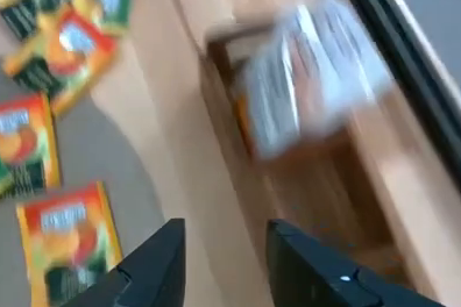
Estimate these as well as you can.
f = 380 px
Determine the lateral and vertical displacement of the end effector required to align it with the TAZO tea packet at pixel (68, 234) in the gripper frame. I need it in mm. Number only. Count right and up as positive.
[-101, -75]
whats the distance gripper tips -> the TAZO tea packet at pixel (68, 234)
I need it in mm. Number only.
186
